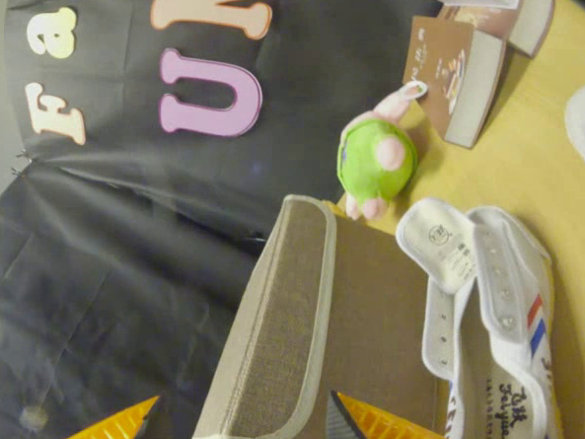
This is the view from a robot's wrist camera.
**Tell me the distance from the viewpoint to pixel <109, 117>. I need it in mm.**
974 millimeters

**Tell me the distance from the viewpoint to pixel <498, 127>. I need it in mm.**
286 millimeters

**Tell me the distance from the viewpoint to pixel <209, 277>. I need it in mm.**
999 millimeters

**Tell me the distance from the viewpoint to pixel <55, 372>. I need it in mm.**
629 millimeters

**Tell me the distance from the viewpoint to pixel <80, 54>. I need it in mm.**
783 millimeters

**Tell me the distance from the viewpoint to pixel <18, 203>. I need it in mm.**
1011 millimeters

